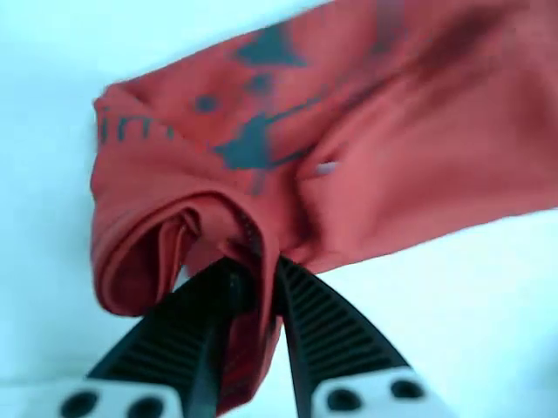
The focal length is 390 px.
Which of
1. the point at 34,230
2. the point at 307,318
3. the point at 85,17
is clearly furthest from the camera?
the point at 34,230

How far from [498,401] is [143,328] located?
0.817 feet

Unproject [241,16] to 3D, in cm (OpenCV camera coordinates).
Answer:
(-1.6, -8.3, 17.0)

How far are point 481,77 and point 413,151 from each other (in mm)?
44

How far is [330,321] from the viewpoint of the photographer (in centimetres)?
9.8

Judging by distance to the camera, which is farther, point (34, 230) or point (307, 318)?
point (34, 230)

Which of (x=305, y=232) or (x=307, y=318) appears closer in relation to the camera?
(x=307, y=318)

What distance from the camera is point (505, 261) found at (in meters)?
0.211

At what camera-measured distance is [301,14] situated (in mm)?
174

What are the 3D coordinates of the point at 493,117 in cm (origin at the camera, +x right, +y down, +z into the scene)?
(10.1, -4.3, 18.6)

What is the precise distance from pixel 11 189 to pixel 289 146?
0.143m

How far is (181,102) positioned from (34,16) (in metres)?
0.072

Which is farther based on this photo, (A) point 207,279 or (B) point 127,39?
(B) point 127,39

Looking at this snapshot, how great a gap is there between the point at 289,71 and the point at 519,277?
0.164m

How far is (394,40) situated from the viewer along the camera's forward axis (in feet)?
0.584

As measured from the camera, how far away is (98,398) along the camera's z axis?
73mm

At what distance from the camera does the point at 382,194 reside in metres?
0.192

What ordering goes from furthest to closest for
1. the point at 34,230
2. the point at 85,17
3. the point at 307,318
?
1. the point at 34,230
2. the point at 85,17
3. the point at 307,318

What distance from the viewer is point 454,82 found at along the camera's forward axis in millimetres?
182

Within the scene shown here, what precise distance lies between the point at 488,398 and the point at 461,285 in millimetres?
89

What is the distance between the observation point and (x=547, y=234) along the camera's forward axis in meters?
0.205

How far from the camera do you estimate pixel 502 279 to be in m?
0.215

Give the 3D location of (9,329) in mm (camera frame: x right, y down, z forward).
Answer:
(-161, 72, 235)
